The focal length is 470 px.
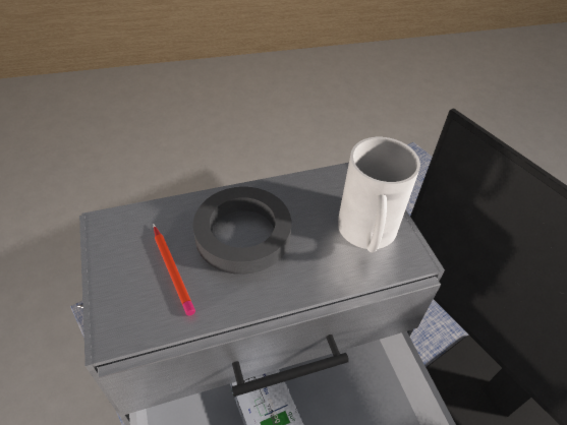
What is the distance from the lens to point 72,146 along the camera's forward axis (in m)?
2.386

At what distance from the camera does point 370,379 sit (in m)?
0.682

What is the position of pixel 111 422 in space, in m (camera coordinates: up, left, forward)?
(-0.681, 0.557, 1.524)

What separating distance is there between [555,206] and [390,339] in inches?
11.55

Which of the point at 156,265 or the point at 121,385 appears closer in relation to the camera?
the point at 121,385

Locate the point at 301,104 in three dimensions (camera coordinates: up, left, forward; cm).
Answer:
(63.1, -10.8, 270.2)

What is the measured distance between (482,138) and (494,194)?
0.244 feet

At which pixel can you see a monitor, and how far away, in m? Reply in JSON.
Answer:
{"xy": [521, 298], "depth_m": 0.618}

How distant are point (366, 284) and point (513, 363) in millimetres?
331

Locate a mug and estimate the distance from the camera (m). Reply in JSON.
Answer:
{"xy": [376, 193], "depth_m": 0.481}

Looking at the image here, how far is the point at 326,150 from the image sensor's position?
2.439 m

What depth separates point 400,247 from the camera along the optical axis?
0.554 metres

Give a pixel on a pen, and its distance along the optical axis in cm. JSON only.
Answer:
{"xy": [174, 272], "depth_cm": 50.8}

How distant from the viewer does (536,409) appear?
77.6 centimetres

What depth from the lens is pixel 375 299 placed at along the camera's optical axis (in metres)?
0.515

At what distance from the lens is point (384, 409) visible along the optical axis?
655 millimetres

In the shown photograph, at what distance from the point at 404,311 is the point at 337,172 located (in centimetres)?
20.4

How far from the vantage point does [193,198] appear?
594 mm

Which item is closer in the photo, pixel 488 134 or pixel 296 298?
pixel 296 298
